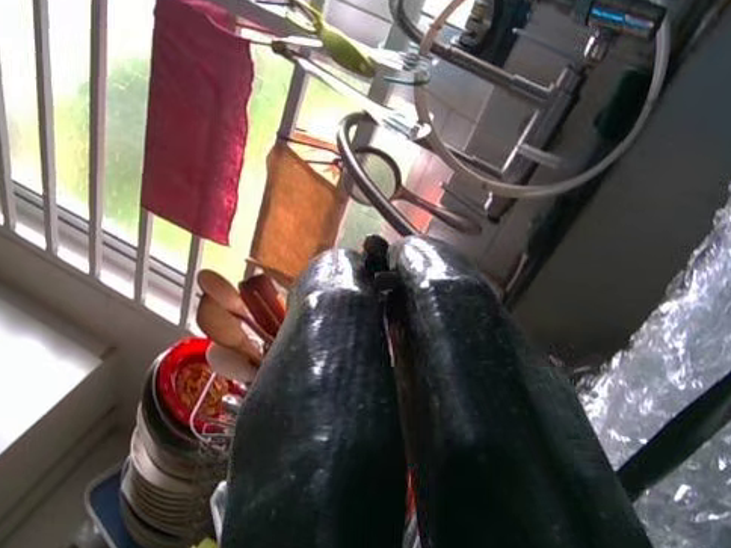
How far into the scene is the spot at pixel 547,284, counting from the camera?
approx. 0.660 m
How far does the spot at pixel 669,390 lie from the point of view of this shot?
approx. 0.164 m
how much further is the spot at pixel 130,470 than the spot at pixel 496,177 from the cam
approx. 0.368 m
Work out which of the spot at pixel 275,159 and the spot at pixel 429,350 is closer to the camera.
the spot at pixel 429,350
